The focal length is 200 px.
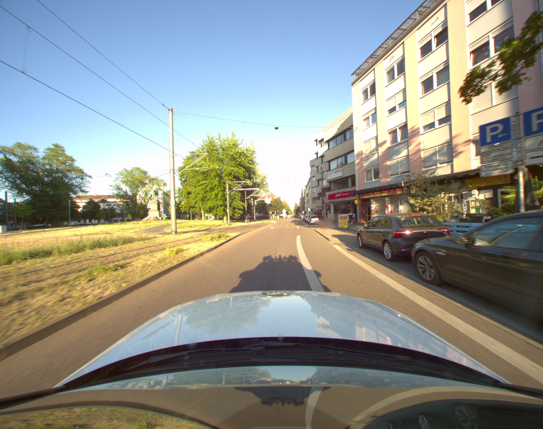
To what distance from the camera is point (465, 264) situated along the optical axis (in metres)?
3.33

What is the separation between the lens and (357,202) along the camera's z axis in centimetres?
2332

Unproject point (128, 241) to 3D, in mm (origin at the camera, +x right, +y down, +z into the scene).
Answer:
(-9487, 1812, 13142)

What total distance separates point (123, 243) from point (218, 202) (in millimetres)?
23257

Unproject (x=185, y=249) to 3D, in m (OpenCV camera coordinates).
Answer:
(-3.93, 1.56, 8.93)

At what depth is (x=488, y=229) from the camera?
10.4 ft

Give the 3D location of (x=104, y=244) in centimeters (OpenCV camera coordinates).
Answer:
(-941, 171, 1118)

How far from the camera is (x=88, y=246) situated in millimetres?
10305

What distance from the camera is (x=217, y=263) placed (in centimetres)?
660

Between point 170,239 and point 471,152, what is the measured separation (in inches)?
842

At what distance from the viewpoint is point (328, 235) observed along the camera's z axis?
47.2 ft

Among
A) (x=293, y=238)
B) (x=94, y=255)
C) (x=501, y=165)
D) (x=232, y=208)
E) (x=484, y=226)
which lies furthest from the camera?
(x=232, y=208)

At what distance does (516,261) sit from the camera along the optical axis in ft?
8.58

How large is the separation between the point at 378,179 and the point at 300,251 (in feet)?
54.2

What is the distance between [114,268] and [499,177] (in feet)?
63.4

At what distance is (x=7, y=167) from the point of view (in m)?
43.2

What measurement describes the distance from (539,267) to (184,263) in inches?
283

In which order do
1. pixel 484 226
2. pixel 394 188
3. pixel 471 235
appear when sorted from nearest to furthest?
pixel 484 226 < pixel 471 235 < pixel 394 188

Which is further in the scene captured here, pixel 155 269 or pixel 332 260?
pixel 332 260

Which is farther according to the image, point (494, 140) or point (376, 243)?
point (376, 243)

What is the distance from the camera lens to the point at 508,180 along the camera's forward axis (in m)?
11.9

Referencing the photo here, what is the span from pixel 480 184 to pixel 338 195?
2282 cm

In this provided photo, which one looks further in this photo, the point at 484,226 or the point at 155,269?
the point at 155,269
